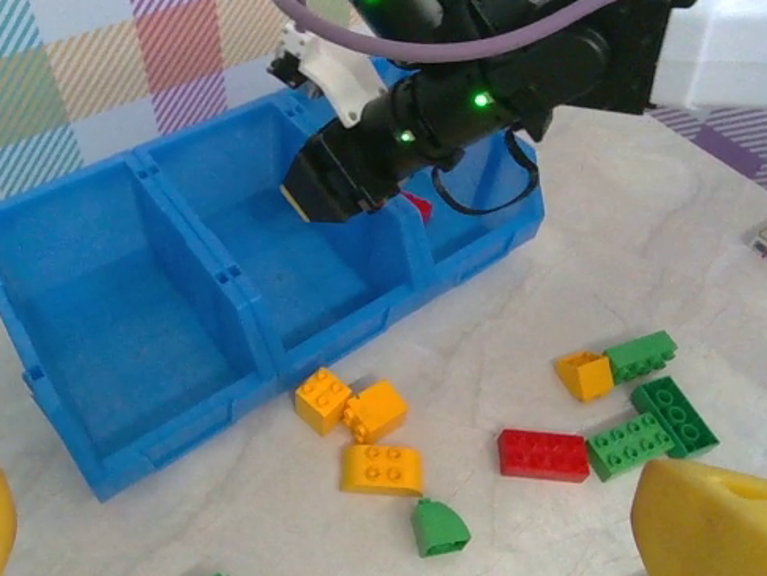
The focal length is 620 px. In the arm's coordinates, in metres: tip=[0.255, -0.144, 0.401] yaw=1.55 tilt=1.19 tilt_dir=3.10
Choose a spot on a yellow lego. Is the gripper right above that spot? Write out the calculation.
Yellow lego: pixel (376, 469)
Spot straight below the gripper: below the image
Error right in the image ≈ 0.057 m
Error up in the image ≈ 0.159 m
Image right, in the arm's axes = (cos(yaw), sin(yaw)) = (cos(1.55), sin(1.55)) = (0.021, 1.000)
Image up, in the arm's axes = (-sin(yaw), cos(yaw)) = (-1.000, 0.021)
Move = error right × image right + error up × image up = 0.057 × (0.021, 1.000) + 0.159 × (-1.000, 0.021) = (-0.158, 0.060) m
New position = tip + move = (0.255, -0.144) + (-0.158, 0.060) = (0.097, -0.084) m
Length of the move = √((-0.158)² + 0.060²) = 0.169 m
Lined up (within 0.02 m)? 0.169 ≥ 0.02, so no
